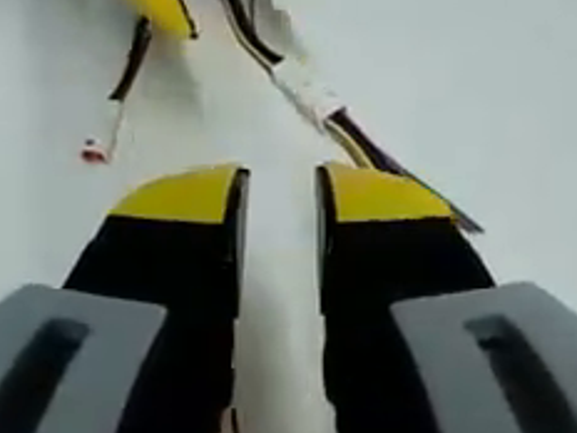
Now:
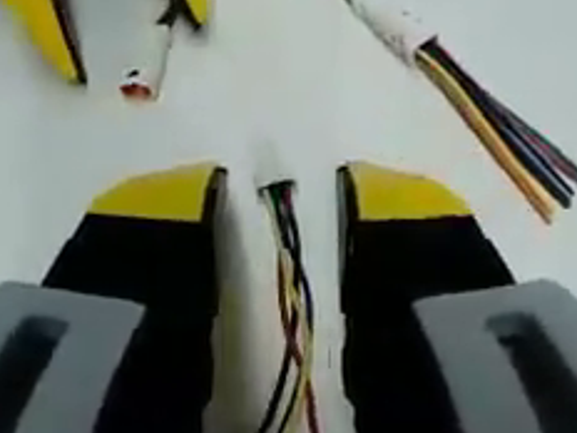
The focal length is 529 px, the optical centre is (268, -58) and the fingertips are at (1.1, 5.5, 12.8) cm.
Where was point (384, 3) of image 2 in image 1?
[302, 78]
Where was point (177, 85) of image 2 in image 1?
[129, 149]
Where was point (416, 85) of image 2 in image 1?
[327, 149]
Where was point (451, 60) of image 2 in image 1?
[356, 129]
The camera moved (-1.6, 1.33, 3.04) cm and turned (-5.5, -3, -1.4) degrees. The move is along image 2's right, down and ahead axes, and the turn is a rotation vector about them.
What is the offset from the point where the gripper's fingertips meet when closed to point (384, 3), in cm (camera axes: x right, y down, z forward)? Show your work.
In image 1: (302, 78)
Lens distortion: small
Without the rotation = (302, 78) rotated by (5.5, 3, 1.4) degrees = (326, 27)
Disparity in x = 326 - 384 = -58 px
Pixels from centre = 326 - 268 = 58 px
Depth = (focal length * move right - pixels from centre * move ahead) / disparity = (529 * (-1.6) - 58 * 3.04) / (-58) = (-846.4 - 176.32) / (-58) = -1022.72 / (-58) = 17.6 cm
Right of the camera = (x - centre x) * depth / focal length = (384 - 268) * 17.6 / 529 = 3.9 cm
Down from the camera = (y - centre y) * depth / focal length = (3 - (-58)) * 17.6 / 529 = 2.0 cm
Offset = (right, down, depth) - fingertips = (3.9, 2.0, 17.6) - (1.1, 5.5, 12.8) = (2.8, -3.5, 4.8) cm
If I closed now, would that point be between the fingertips? no
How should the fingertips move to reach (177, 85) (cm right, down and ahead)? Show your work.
In image 1: (129, 149)
Lens distortion: too large to triangulate
Depth by eye ~ 15.9 cm
Right of the camera ~ -2.8 cm
Down from the camera ~ 4.5 cm
Offset = (right, down, depth) - fingertips = (-2.8, 4.5, 15.9) - (1.1, 5.5, 12.8) = (-3.9, -1.0, 3.1) cm
If I closed now, would that point be between the fingertips? no
